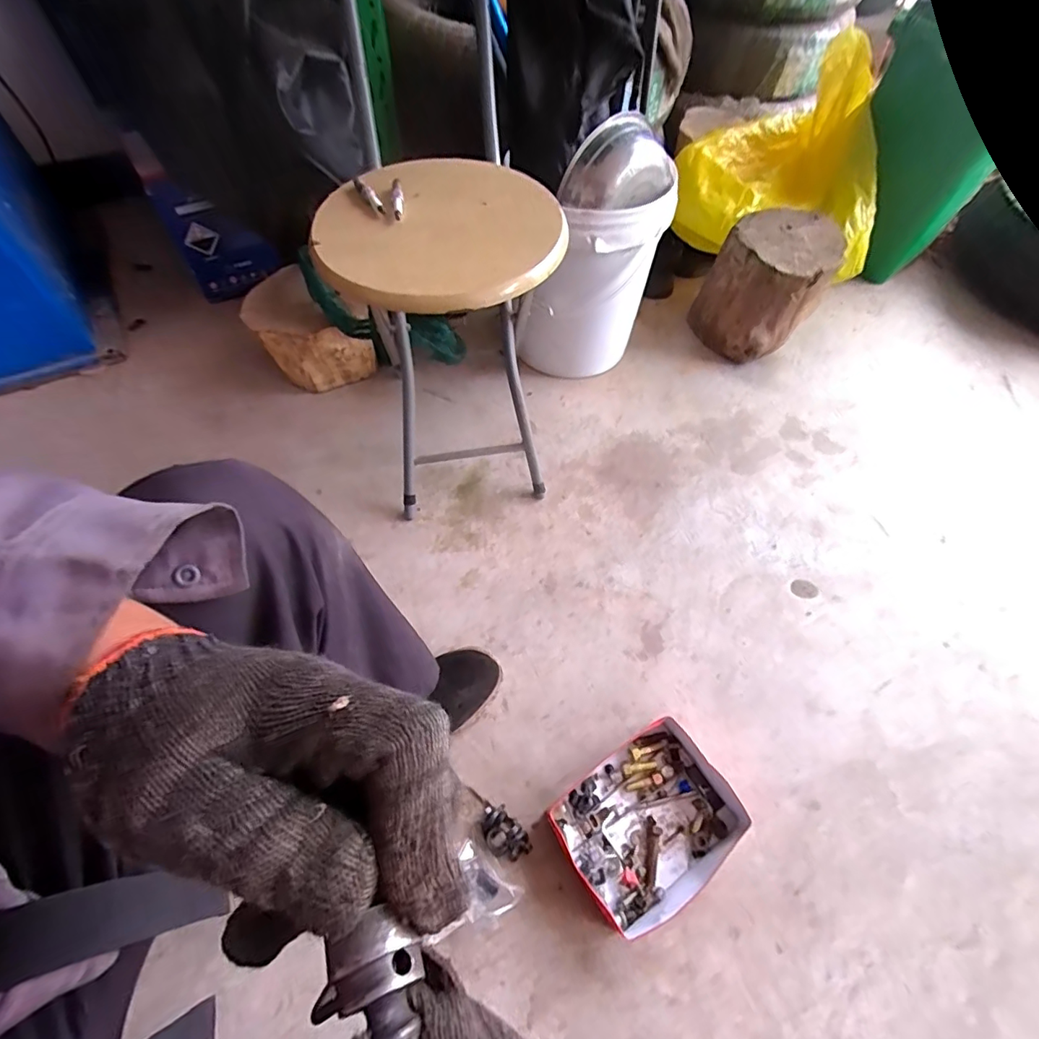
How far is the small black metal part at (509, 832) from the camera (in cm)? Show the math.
Edge pixels: (484, 808), (528, 853)
Real size ≈ 8.0 cm
Size in the image = √((528 - 484)² + (853 - 808)²) = 63 px
Focal length ≈ 500 px
Distance = focal length · real size / size in the image = 500 · 8.0 / 63 = 63.5 cm
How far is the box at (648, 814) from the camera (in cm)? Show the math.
Edge pixels: (585, 887), (722, 774)
Real size ≈ 22.1 cm
Size in the image = √((722 - 585)² + (887 - 774)²) = 178 px
Distance = focal length · real size / size in the image = 500 · 22.1 / 178 = 62.1 cm
